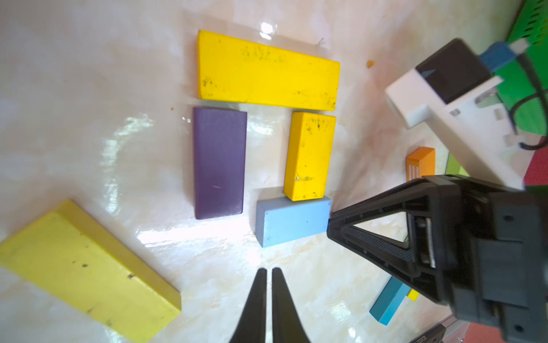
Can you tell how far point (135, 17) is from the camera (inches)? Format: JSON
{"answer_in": 4}
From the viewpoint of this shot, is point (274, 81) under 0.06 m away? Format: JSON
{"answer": false}
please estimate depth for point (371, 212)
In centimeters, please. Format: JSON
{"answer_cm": 14}
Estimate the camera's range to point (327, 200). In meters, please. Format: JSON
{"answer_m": 0.15}
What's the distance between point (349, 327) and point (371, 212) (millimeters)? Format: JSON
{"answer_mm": 201}
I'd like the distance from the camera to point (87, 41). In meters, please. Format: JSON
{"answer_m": 0.09}
